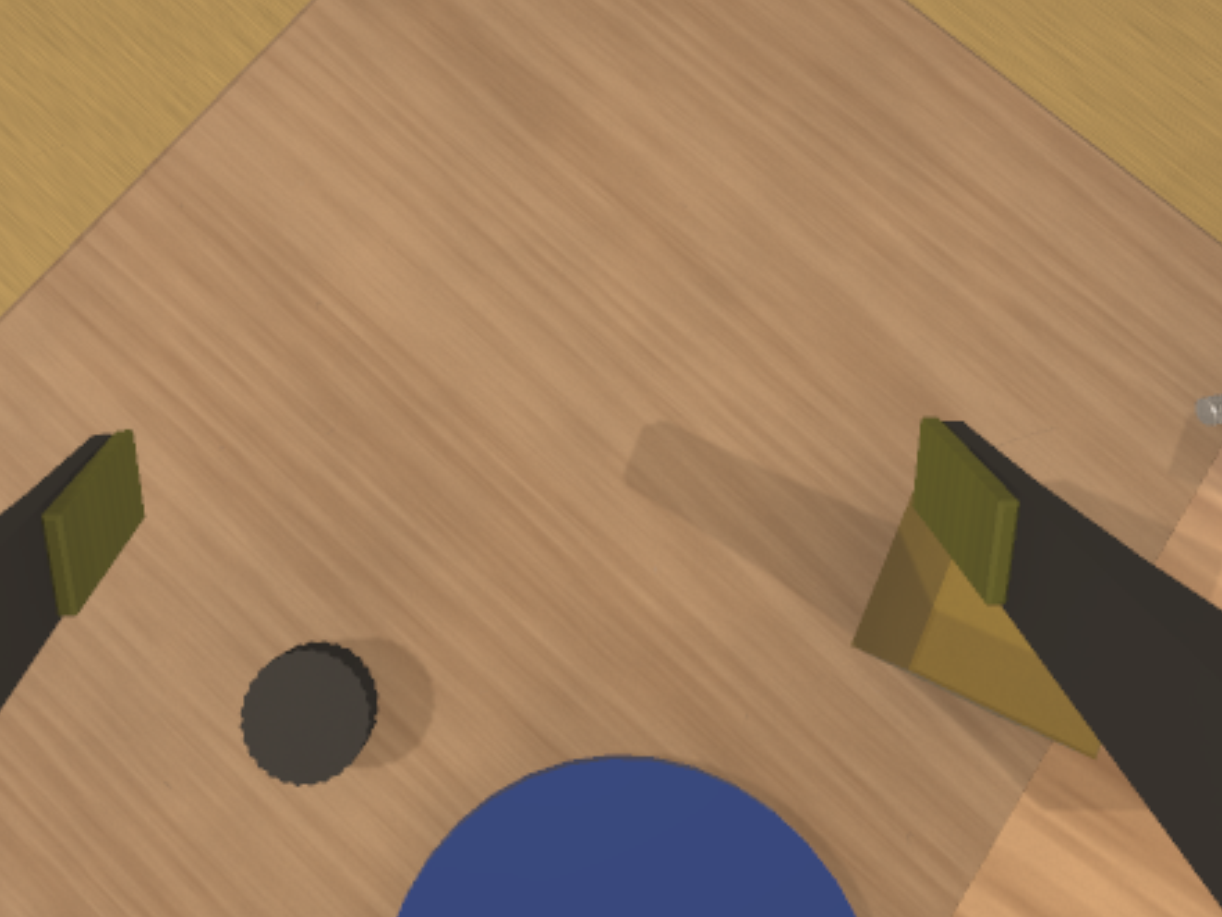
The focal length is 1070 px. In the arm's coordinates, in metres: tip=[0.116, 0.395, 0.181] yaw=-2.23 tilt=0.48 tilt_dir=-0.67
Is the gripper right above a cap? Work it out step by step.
Cap: pixel (308, 713)
Going straight down, the gripper lands at: (523, 482)
Offset right in the image ≈ -0.041 m
Offset up in the image ≈ -0.043 m
Image right, in the arm's axes = (cos(yaw), sin(yaw)) = (cos(-2.23), sin(-2.23)) = (-0.612, -0.790)
Image up, in the arm's axes = (-sin(yaw), cos(yaw)) = (0.790, -0.612)
Move = offset right · image right + offset up · image up = -0.041 · (-0.612, -0.790) + (-0.043) · (0.790, -0.612) = (-0.009, 0.059) m
Goal = tip + move = (0.116, 0.395) + (-0.009, 0.059) = (0.107, 0.454) m
Length of the move = √((-0.009)² + 0.059²) = 0.060 m
Lined up (within 0.02 m)? 0.060 ≥ 0.02, so no
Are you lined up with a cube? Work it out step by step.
Cube: pixel (962, 641)
Going straight down, the gripper lands at: (523, 482)
Offset right in the image ≈ 0.075 m
Offset up in the image ≈ -0.029 m
Image right, in the arm's axes = (cos(yaw), sin(yaw)) = (cos(-2.23), sin(-2.23)) = (-0.612, -0.790)
Image up, in the arm's axes = (-sin(yaw), cos(yaw)) = (0.790, -0.612)
Move = offset right · image right + offset up · image up = 0.075 · (-0.612, -0.790) + (-0.029) · (0.790, -0.612) = (-0.069, -0.042) m
Goal = tip + move = (0.116, 0.395) + (-0.069, -0.042) = (0.047, 0.353) m
Length of the move = √((-0.069)² + (-0.042)²) = 0.081 m
Lined up (within 0.02 m)? 0.081 ≥ 0.02, so no
